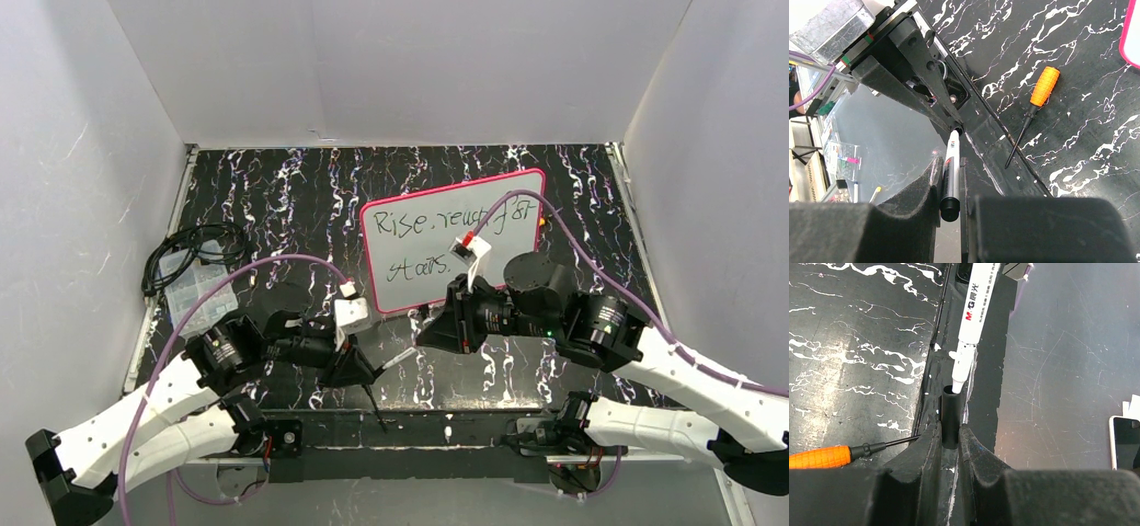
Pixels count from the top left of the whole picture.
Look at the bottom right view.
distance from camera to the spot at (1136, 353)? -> 54.2 cm
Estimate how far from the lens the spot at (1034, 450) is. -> 38.5 cm
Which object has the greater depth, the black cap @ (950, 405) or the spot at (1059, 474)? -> the black cap @ (950, 405)
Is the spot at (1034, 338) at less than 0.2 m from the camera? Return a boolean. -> false
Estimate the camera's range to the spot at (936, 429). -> 12.5 cm
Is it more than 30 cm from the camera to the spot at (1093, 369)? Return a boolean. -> true
